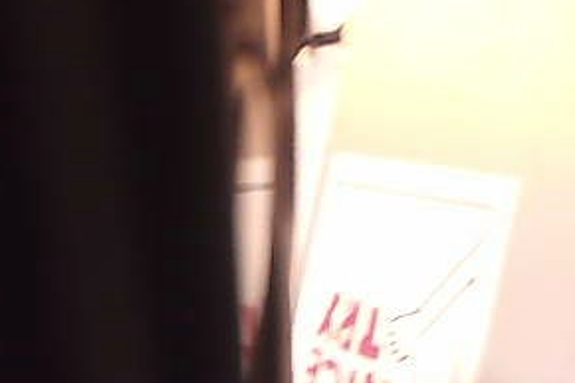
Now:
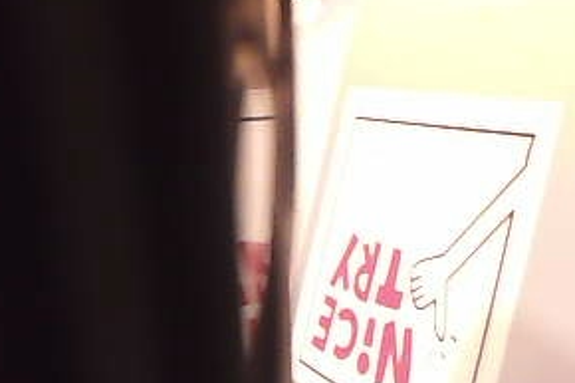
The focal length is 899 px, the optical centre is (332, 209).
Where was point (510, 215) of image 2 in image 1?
[473, 280]
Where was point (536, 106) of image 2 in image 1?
[494, 180]
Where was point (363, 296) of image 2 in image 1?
[345, 349]
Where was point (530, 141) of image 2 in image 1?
[489, 212]
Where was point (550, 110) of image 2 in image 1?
[506, 184]
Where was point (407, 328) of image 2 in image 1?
[384, 380]
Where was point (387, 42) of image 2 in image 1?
[365, 113]
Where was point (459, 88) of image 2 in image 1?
[428, 160]
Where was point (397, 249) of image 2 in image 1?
[375, 306]
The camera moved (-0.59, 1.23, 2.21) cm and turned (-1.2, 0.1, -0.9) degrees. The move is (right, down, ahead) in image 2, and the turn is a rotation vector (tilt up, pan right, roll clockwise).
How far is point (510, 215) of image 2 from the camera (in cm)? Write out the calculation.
Same point in image 1: (473, 280)
Lens distortion: small
With the camera's turn undone = (473, 280) rotated by (1.2, -0.1, 0.9) degrees = (470, 263)
Shift in y = 263 - 215 = 48 px
Pixels from centre = 263 - 209 = 54 px
Depth = (focal length * move down - pixels from centre * move ahead) / shift = (899 * 1.23 - 54 * 2.21) / 48 = (1105.77 - 119.34) / 48 = 986.43 / 48 = 20.6 cm
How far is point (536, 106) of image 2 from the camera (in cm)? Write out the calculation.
Same point in image 1: (494, 180)
Lens distortion: small
With the camera's turn undone = (494, 180) rotated by (1.2, -0.1, 0.9) degrees = (493, 164)
Shift in y = 164 - 106 = 58 px
Pixels from centre = 164 - 209 = -45 px
Depth = (focal length * move down - pixels from centre * move ahead) / shift = (899 * 1.23 - (-45) * 2.21) / 58 = (1105.77 - (-99.45)) / 58 = 1205.22 / 58 = 20.8 cm
